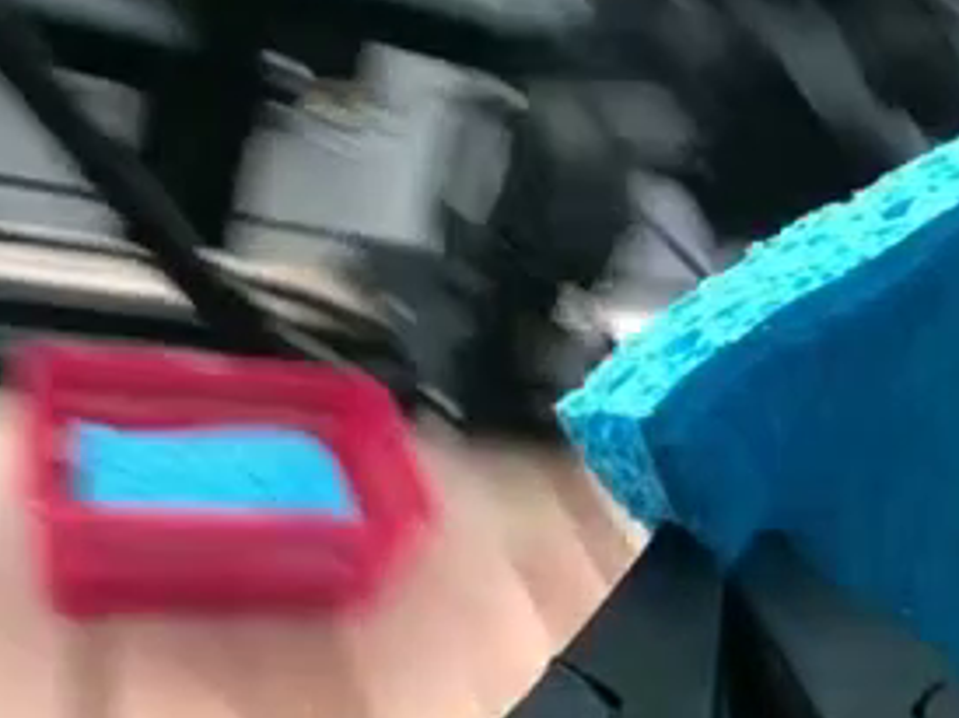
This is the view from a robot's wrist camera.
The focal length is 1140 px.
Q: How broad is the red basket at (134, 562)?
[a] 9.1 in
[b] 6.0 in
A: b
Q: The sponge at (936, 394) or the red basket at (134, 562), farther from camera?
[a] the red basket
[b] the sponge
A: a
